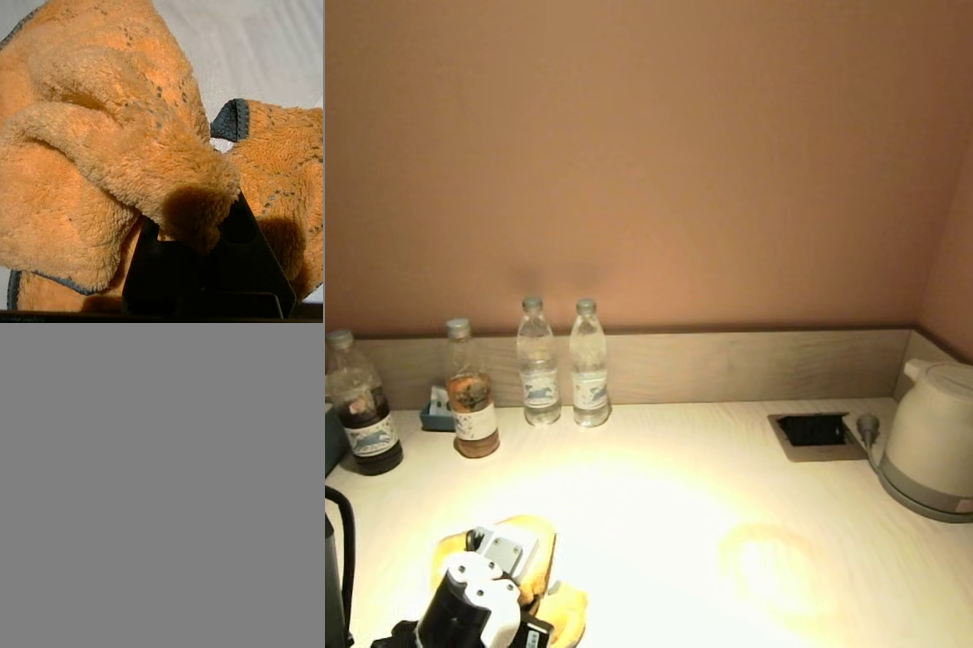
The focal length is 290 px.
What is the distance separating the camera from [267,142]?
117mm

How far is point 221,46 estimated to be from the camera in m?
0.16

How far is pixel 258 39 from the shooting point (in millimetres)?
154

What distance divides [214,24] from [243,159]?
8.7 centimetres

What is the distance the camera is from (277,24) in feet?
0.51

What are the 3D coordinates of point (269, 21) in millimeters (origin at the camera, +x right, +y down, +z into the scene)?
(58, -75, 156)

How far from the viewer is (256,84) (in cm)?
14.7

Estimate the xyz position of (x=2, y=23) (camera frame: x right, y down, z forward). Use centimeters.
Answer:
(-9.9, -8.6, 18.4)

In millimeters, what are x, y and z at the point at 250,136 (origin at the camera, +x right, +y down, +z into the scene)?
(36, -10, 118)

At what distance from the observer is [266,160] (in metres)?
0.12

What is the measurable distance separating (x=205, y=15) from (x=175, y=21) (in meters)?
0.02

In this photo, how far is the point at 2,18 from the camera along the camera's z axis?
0.605 ft

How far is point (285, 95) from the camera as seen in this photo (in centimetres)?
14.4

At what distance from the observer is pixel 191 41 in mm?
160
